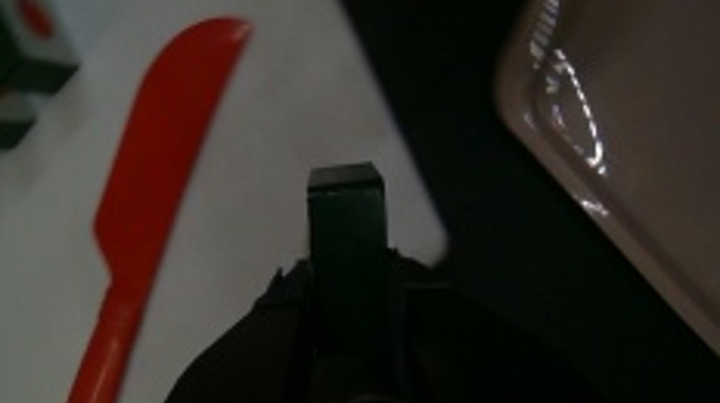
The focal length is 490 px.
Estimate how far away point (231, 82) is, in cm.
22.8
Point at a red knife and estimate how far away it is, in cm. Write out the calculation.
Position in the image: (156, 187)
Edge pixels: (94, 218), (165, 243)
Apparent size = √((165 − 94)² + (243 − 218)²) = 75 px
Real size ≈ 4.0 cm
Distance from the camera = focal length × real size / apparent size = 490 × 4.0 / 75 = 26.1 cm
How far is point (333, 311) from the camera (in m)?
0.131
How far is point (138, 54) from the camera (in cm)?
23.6
